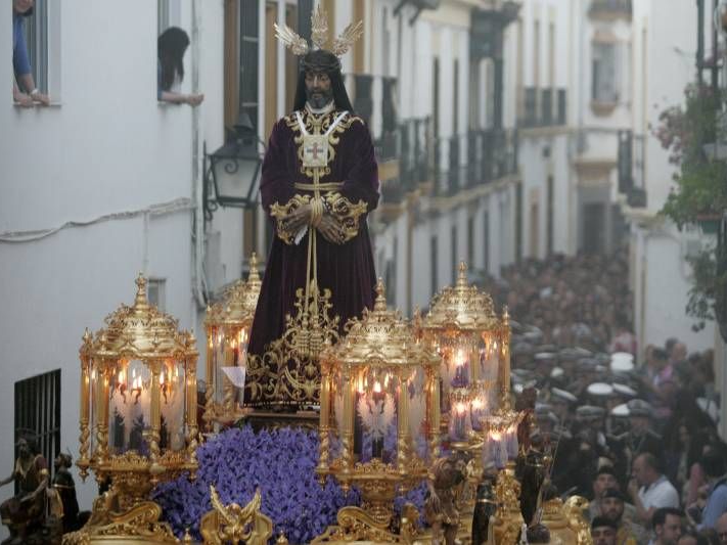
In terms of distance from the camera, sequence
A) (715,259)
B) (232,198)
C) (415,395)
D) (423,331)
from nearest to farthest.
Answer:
(415,395) < (423,331) < (232,198) < (715,259)

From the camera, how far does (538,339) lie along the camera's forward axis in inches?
1062

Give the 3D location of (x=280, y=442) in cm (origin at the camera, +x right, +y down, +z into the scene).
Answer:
(-47, 97, 1265)

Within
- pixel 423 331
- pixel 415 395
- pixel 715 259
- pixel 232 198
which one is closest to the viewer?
pixel 415 395

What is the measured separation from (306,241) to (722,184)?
10.6m

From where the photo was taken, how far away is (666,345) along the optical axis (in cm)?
2559

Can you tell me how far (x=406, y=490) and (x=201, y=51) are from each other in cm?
921

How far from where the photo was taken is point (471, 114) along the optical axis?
3030cm

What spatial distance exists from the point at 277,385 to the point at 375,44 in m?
12.7

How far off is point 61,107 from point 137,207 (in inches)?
87.1

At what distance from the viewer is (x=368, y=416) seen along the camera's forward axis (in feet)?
38.6

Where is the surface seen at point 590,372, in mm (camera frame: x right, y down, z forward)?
(2641, 1166, 25840)

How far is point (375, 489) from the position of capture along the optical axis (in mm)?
11696

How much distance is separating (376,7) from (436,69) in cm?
328

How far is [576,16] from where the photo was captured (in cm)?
3289

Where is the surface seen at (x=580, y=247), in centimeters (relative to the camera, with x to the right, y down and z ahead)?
(320, -36, 3283)

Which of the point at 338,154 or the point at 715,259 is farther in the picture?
the point at 715,259

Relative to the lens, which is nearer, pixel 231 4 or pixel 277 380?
pixel 277 380

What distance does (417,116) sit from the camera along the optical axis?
27581 mm

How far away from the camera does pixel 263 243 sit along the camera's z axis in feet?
71.7

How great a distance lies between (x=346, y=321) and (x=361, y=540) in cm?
208

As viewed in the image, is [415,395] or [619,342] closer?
[415,395]

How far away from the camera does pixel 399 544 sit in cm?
1156
